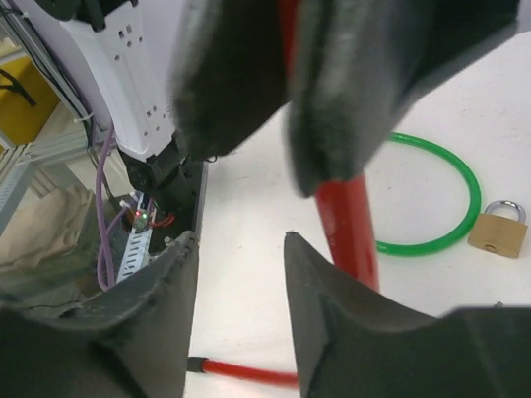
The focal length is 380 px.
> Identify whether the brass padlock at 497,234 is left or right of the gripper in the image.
right
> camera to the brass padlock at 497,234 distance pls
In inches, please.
16.1
